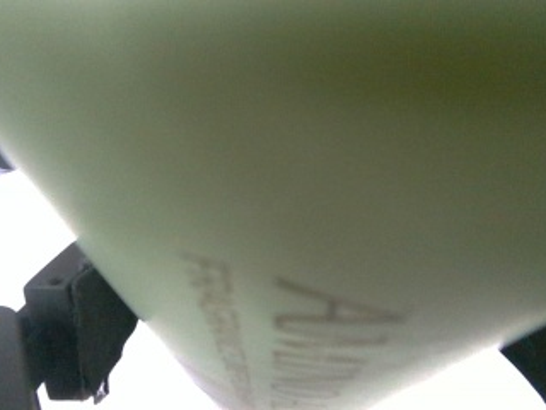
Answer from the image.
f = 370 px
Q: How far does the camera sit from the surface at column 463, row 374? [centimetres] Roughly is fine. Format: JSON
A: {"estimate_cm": 17}
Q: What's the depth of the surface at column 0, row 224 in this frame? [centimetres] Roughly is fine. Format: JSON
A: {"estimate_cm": 22}
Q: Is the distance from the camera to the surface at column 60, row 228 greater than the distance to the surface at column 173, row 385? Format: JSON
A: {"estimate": true}
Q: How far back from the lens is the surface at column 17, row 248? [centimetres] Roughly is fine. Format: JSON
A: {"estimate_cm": 21}
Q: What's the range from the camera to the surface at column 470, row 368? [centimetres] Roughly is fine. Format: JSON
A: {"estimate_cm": 17}
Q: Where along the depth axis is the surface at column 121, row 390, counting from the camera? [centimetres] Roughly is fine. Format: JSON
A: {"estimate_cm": 17}
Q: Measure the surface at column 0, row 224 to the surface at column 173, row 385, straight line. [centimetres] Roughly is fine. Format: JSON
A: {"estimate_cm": 15}
